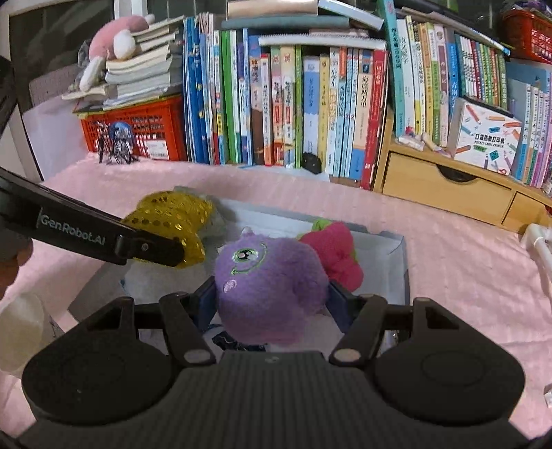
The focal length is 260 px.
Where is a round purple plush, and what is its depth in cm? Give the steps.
Pixel: (271, 283)
Endpoints: (217, 288), (327, 289)
Apparent size = sqrt((327 - 217)^2 + (289 - 288)^2) = 110 px
Actual size ≈ 5.3 cm
Depth = focal length * actual size / apparent size = 260 * 5.3 / 110 = 12.5 cm
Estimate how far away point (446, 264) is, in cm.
26.5
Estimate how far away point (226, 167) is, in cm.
46.8
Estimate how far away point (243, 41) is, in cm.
34.6
